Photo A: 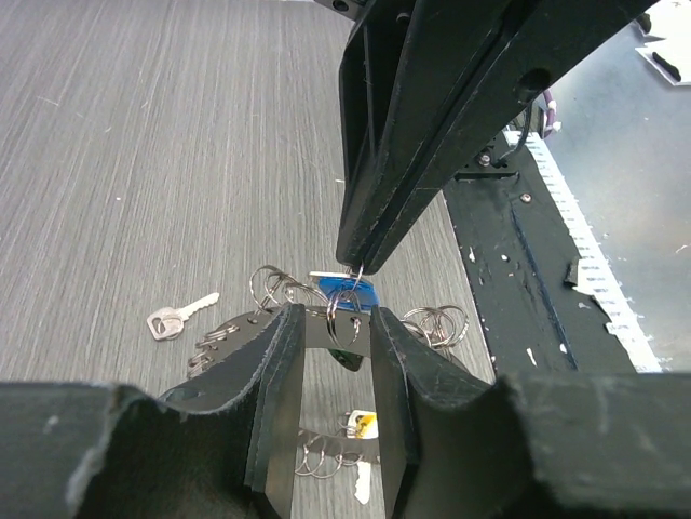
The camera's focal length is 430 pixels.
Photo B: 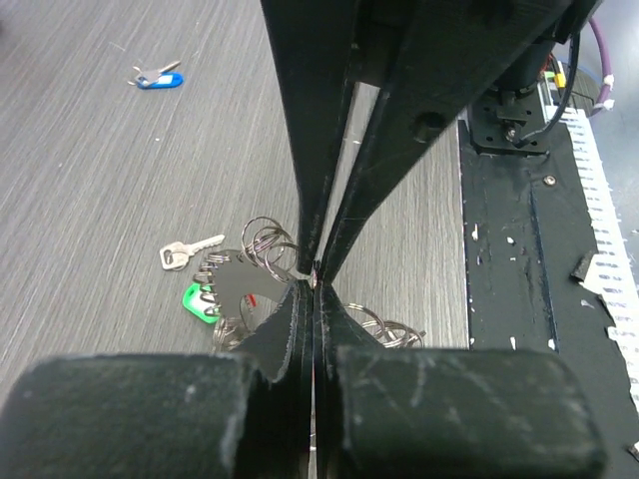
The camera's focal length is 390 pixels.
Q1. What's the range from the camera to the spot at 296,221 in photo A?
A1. 36.2 cm.

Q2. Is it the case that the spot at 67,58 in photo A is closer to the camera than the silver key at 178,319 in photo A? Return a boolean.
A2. False

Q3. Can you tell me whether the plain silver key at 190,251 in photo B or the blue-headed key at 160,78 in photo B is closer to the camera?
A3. The plain silver key.

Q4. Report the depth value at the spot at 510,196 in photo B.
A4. 33.9 cm.

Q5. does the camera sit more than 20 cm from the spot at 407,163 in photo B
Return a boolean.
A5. False

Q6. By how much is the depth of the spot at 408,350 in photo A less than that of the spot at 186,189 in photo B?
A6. 24.8 cm.

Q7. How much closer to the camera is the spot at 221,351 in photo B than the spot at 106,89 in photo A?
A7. 17.3 cm.

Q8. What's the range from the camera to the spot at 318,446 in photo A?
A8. 26.1 cm.

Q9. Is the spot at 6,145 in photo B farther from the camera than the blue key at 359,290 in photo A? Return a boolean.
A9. True

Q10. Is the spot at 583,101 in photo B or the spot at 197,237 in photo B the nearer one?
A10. The spot at 197,237 in photo B.

